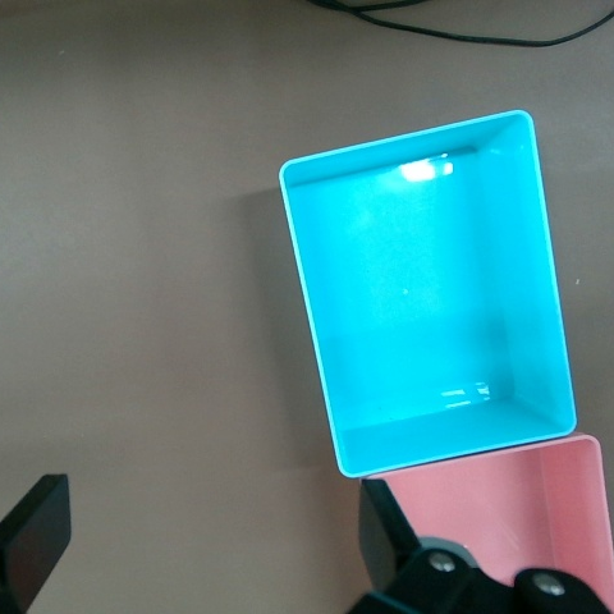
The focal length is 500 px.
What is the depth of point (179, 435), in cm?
60.2
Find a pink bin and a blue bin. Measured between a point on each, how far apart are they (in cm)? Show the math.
Pink bin: at (525, 505), depth ≈ 59.3 cm
Blue bin: at (420, 230), depth ≈ 57.0 cm
Offset in the image plane ≈ 35.5 cm
Depth offset = 59.3 − 57.0 = 2.3 cm
Distance = √(offset in the image plane² + depth offset²) = √(35.5² + 2.3²) = 35.6 cm
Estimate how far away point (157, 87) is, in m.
0.562
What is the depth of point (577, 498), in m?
0.533
